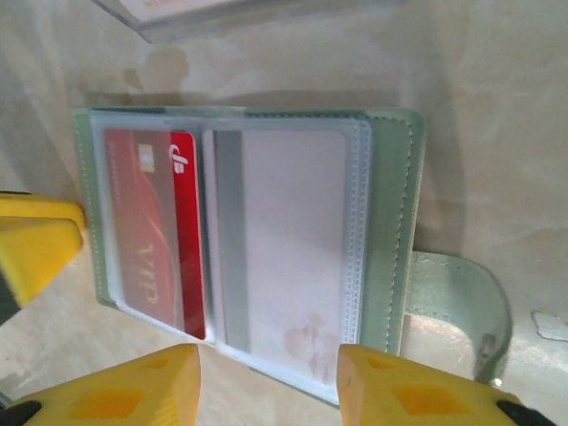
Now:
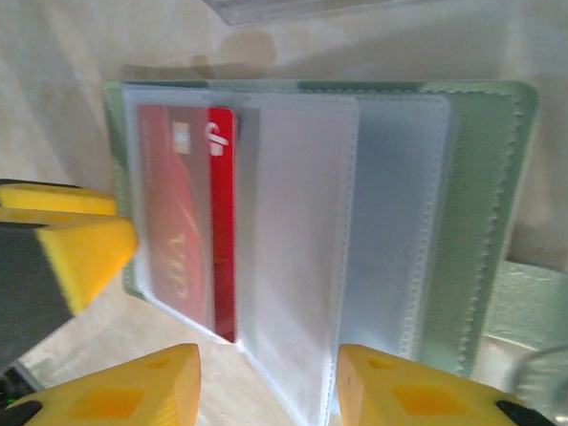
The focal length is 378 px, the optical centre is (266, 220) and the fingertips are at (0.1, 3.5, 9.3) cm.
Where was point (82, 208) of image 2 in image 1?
[32, 213]
